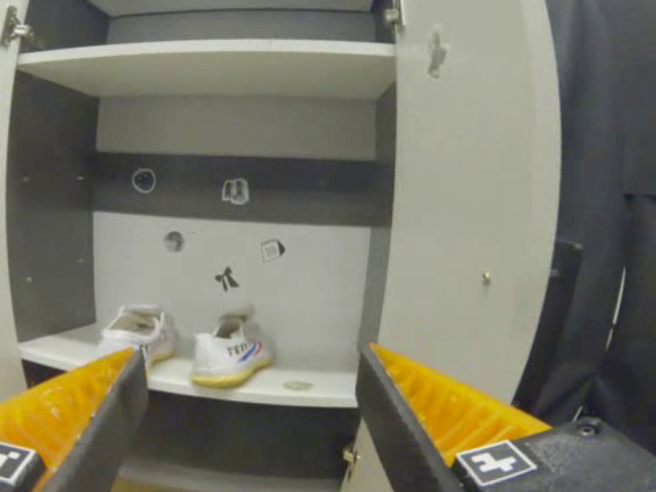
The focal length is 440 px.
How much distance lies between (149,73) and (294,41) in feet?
0.73

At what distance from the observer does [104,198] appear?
676 millimetres

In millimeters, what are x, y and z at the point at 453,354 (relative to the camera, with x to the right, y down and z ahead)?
(84, 82, 262)

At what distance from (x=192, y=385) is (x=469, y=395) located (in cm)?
44.0

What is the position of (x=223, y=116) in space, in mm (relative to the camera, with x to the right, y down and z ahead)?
(-172, -246, 661)

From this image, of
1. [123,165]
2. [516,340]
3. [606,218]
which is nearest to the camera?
[516,340]

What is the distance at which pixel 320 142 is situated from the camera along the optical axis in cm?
67.6

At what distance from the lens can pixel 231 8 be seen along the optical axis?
604 millimetres

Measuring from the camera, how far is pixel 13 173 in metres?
0.42

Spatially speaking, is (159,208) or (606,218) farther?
(606,218)

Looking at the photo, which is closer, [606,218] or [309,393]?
[309,393]

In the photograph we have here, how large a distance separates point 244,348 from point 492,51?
45.9 centimetres

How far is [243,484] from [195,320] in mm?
346

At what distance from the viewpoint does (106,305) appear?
716 millimetres

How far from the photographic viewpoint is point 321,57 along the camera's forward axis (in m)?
0.42

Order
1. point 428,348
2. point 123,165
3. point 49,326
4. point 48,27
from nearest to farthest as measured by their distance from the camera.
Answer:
point 428,348 < point 48,27 < point 49,326 < point 123,165

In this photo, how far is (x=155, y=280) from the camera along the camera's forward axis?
71.1cm

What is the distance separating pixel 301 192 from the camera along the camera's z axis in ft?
2.27

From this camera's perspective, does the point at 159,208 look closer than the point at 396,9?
No

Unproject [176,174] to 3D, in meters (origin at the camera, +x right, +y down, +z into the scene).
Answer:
(-0.256, -0.136, 0.676)

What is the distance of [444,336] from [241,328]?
13.75 inches

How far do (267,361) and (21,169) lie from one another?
455 millimetres

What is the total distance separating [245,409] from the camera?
0.74 meters
